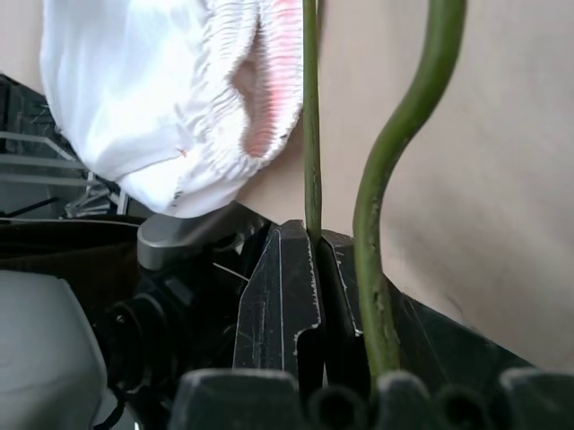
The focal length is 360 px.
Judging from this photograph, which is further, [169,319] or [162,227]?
[162,227]

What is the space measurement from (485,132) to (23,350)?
0.918 feet

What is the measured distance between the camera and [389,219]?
0.144m

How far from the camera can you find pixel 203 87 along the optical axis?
0.191 m

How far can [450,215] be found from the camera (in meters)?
0.130

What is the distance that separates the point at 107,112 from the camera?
284mm

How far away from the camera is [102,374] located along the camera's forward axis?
24.9cm

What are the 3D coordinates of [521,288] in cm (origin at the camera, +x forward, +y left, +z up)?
(11.7, -8.0, -2.5)

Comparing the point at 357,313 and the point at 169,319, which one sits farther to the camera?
the point at 169,319

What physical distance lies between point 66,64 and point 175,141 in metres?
0.213

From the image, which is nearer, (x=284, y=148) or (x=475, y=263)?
(x=475, y=263)

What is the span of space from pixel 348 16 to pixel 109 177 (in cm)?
21.5

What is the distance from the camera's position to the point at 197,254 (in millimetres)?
437

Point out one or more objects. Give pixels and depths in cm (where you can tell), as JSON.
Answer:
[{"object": "hanger", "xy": [311, 116]}, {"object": "waistband", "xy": [251, 90], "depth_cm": 17.3}]

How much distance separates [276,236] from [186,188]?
13.0cm

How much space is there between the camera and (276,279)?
2.58 inches

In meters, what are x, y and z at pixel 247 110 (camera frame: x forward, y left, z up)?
(0.167, 0.017, 0.049)

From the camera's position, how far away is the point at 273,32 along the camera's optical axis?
166 millimetres
